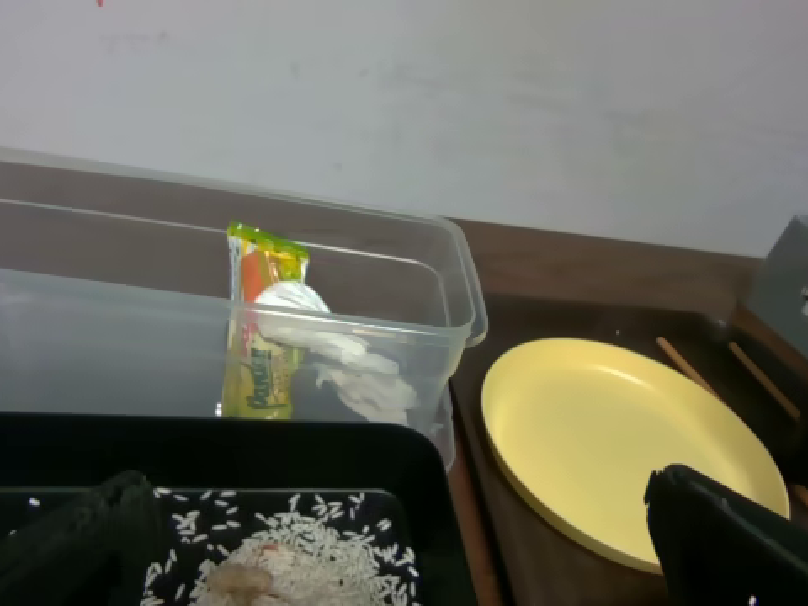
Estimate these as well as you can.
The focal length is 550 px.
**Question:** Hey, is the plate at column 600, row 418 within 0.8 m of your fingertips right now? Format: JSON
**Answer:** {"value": true}

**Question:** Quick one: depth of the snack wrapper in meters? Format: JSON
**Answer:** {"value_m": 0.344}

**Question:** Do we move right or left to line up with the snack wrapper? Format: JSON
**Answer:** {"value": "left"}

